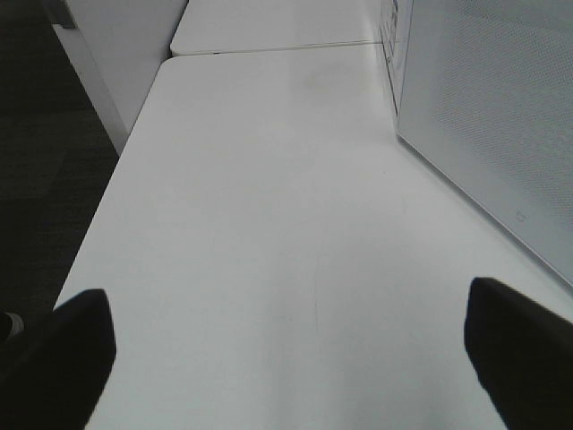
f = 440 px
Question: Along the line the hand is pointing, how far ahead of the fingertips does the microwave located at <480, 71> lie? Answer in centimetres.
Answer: 28.3 centimetres

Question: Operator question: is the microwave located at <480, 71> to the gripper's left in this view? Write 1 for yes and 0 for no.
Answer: 0

